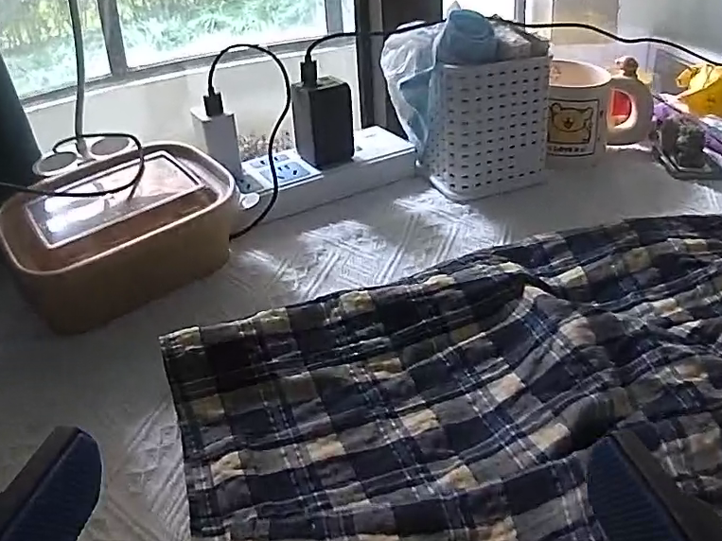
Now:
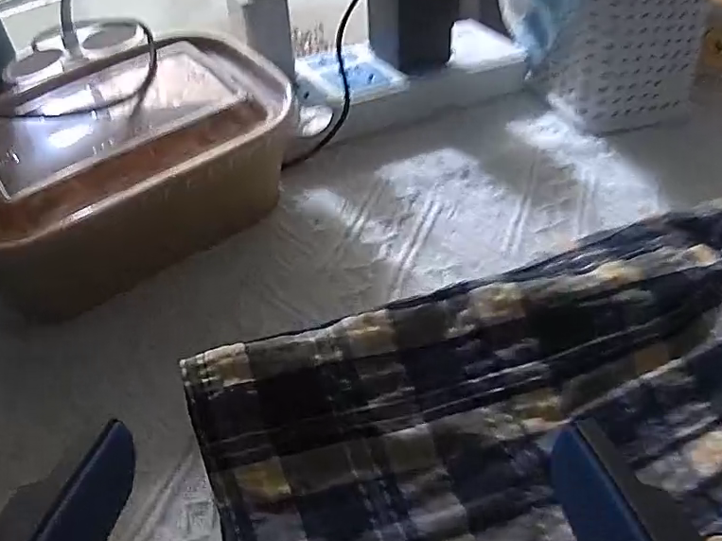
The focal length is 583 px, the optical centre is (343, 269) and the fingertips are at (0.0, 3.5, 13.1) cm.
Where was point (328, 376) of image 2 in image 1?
[248, 344]
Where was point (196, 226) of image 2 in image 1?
[171, 271]
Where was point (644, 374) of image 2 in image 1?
[459, 342]
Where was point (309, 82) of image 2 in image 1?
[251, 177]
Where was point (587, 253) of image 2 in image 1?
[426, 273]
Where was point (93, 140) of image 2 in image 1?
[103, 213]
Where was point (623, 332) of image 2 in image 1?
[440, 316]
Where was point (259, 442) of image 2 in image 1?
[207, 384]
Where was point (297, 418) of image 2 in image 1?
[230, 369]
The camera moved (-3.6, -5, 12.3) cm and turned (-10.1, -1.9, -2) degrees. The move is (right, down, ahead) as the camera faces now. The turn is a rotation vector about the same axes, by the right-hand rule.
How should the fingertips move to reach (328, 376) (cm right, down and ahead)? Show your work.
Match in image 1: (248, 344)
Lens distortion: small
Corrected for the turn = (248, 344) rotated by (10.1, 1.9, 2) degrees = (268, 238)
Shift in y = 238 - 376 = -138 px
Pixels from centre = 238 - 269 = -31 px
Depth = (focal length * move down - pixels from centre * move ahead) / shift = (583 * (-5) - (-31) * 12.3) / (-138) = (-2915 - (-381.3)) / (-138) = -2533.7 / (-138) = 18.4 cm
Right of the camera = (x - centre x) * depth / focal length = (328 - 343) * 18.4 / 583 = -0.5 cm
Down from the camera = (y - centre y) * depth / focal length = (376 - 269) * 18.4 / 583 = 3.4 cm
Offset = (right, down, depth) - fingertips = (-0.5, 3.4, 18.4) - (0.0, 3.5, 13.1) = (-0.5, -0.1, 5.3) cm
Between the fingers? no
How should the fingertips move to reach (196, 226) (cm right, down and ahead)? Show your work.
Match in image 1: (171, 271)
Lens distortion: small
Corrected for the turn = (171, 271) rotated by (10.1, 1.9, 2) degrees = (191, 162)
Shift in y = 162 - 226 = -64 px
Pixels from centre = 162 - 269 = -107 px
Depth = (focal length * move down - pixels from centre * move ahead) / shift = (583 * (-5) - (-107) * 12.3) / (-64) = (-2915 - (-1316.1)) / (-64) = -1598.9 / (-64) = 25.0 cm
Right of the camera ~ -6.5 cm
Down from the camera ~ -1.9 cm
Offset = (right, down, depth) - fingertips = (-6.5, -1.9, 25.0) - (0.0, 3.5, 13.1) = (-6.5, -5.4, 11.9) cm
Between the fingers? no
